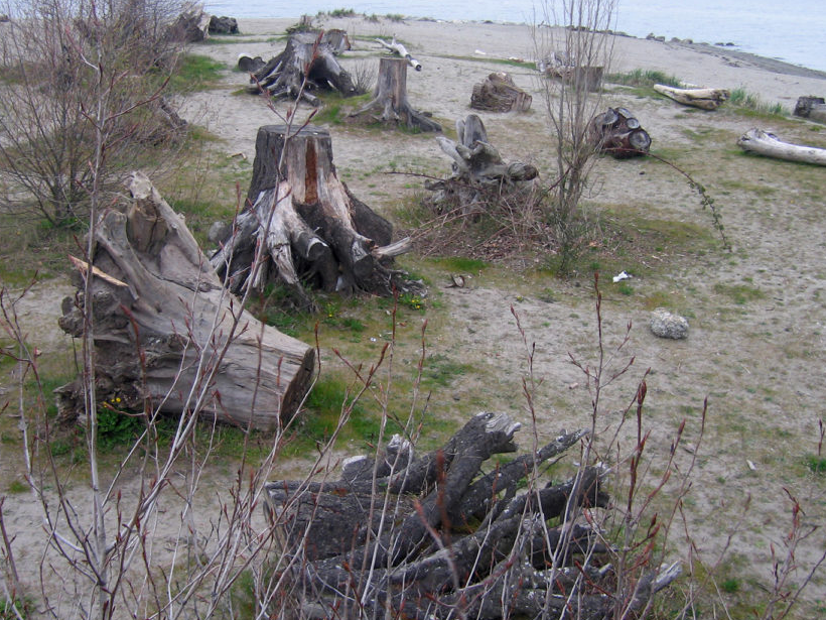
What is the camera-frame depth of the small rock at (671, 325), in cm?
630.5
